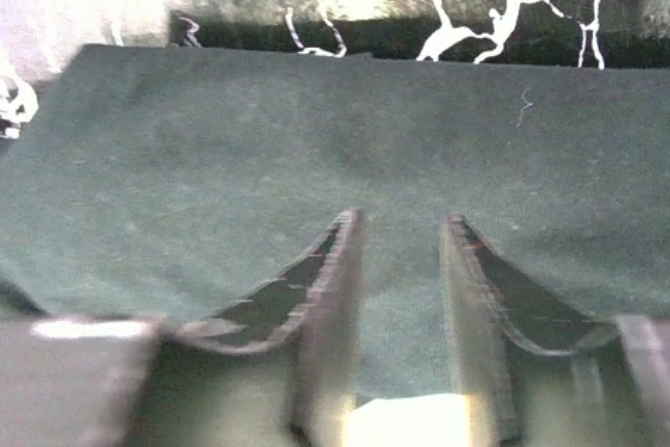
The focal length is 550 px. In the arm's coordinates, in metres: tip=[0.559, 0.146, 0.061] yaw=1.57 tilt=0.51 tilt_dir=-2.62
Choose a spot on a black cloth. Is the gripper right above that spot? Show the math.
Black cloth: pixel (170, 175)
Spot straight below the gripper: (415, 195)
Error right in the picture: about -0.076 m
Error up in the picture: about 0.002 m
Picture right, in the arm's axes = (cos(yaw), sin(yaw)) = (cos(1.57), sin(1.57)) = (0.001, 1.000)
Picture up, in the arm's axes = (-sin(yaw), cos(yaw)) = (-1.000, 0.001)
Move = error right * picture right + error up * picture up = -0.076 * (0.001, 1.000) + 0.002 * (-1.000, 0.001) = (-0.002, -0.076) m
Target = tip + move = (0.559, 0.146) + (-0.002, -0.076) = (0.557, 0.070) m
Distance to move = sqrt((-0.002)^2 + (-0.076)^2) = 0.076 m
Lined up (within 0.02 m)? 0.076 >= 0.02, so no
